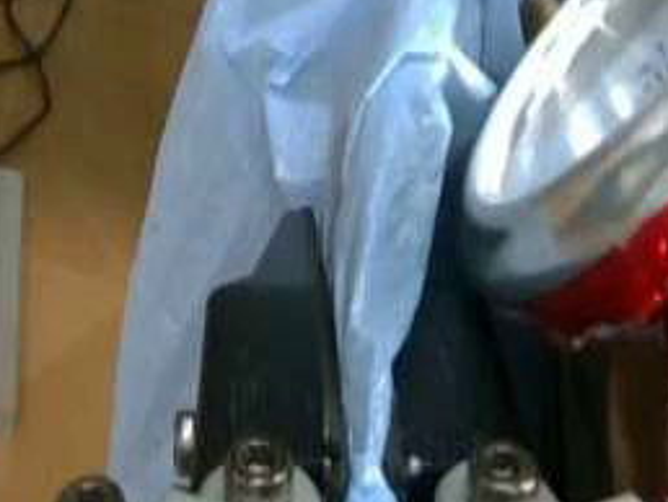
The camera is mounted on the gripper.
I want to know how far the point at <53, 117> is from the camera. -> About 1.093 meters from the camera.
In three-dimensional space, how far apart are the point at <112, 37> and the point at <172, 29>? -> Looks like 0.099 meters.
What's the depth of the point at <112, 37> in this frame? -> Approximately 1.207 meters.
